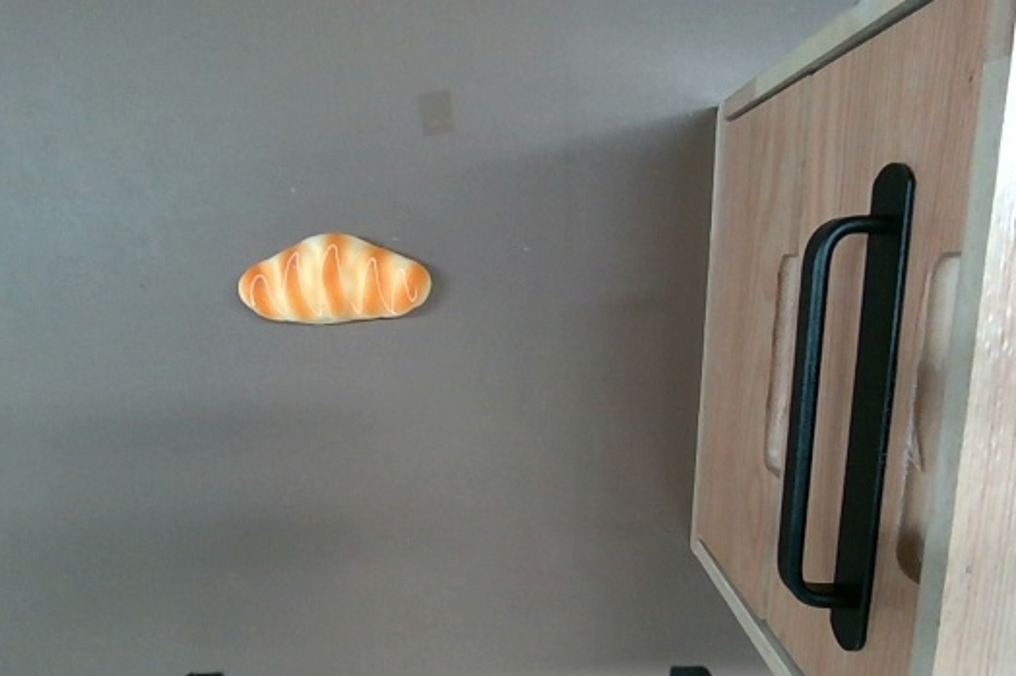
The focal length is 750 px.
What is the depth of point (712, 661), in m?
0.62
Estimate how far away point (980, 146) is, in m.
0.24
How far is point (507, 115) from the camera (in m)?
0.54
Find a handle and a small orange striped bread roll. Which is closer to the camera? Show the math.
Handle: at (889, 221), depth: about 29.7 cm
Small orange striped bread roll: at (328, 279), depth: about 52.7 cm
Compare the depths: 29.7 < 52.7
Closer: handle
